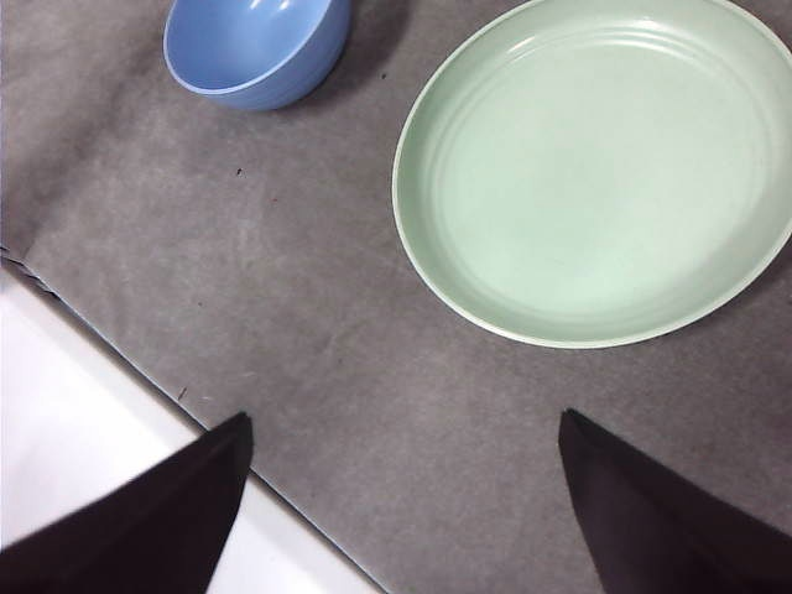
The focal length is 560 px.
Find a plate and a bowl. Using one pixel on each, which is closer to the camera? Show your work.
Plate: pixel (594, 167), depth ≈ 30.0 cm
Bowl: pixel (254, 51), depth ≈ 42.1 cm
Comparison: 30.0 < 42.1
Answer: plate
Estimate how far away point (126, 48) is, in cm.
48.9
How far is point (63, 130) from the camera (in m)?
0.489
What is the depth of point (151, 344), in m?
0.383
